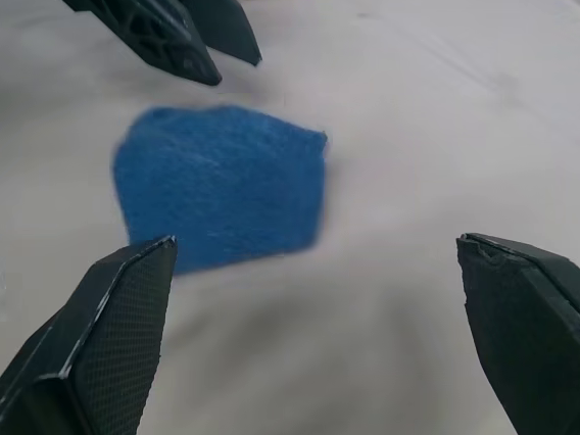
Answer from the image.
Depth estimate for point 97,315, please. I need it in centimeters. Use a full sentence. Along the camera's viewing axis, point 97,315 is 6.2 cm out.
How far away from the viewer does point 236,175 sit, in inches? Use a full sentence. From where the picture was taken, point 236,175 is about 6.4 in away.
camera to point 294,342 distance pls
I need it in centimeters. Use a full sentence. Relative to the camera, point 294,342 sits at a depth of 14.5 cm.
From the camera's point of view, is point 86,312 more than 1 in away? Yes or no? yes
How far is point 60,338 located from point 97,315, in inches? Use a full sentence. The actual distance between point 60,338 and point 97,315 is close to 0.2 in.
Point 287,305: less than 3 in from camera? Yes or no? no
